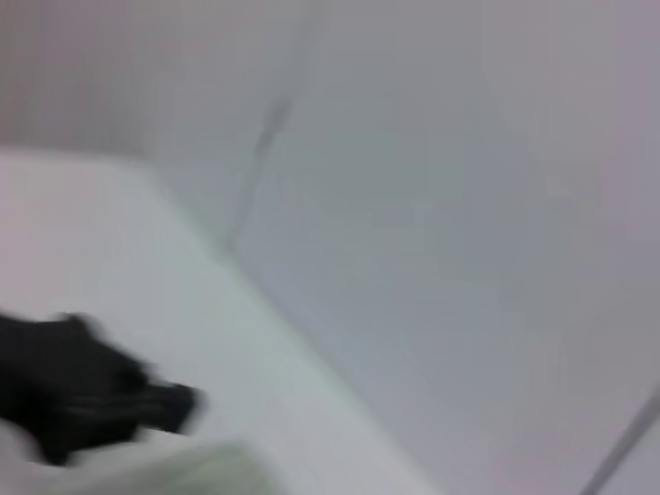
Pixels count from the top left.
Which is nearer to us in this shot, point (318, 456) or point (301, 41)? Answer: point (318, 456)
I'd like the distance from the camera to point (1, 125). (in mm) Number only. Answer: 986
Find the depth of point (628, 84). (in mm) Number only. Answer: 366
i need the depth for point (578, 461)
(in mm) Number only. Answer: 394
